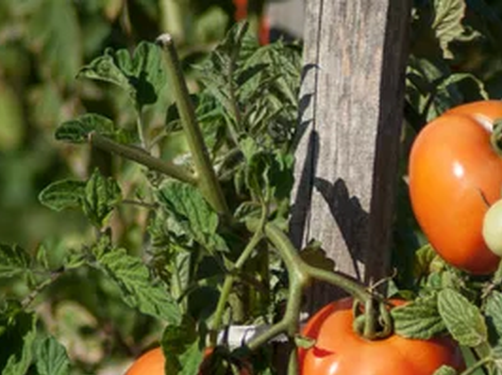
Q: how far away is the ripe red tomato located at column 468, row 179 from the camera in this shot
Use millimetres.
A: 1087
